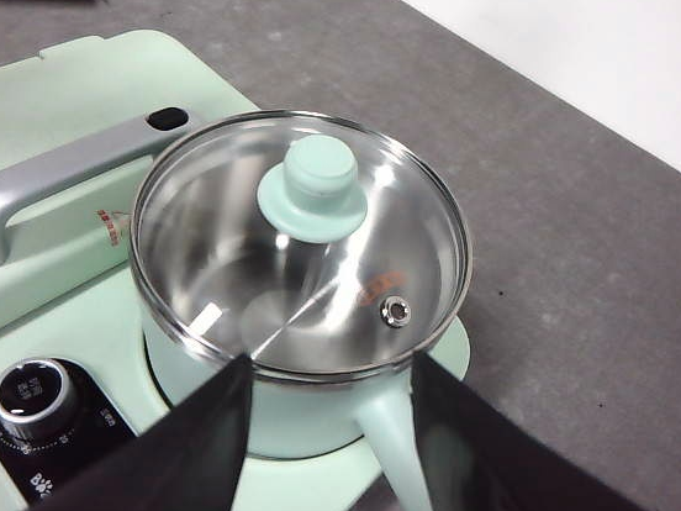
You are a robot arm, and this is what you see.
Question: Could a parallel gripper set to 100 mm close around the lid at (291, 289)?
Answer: nope

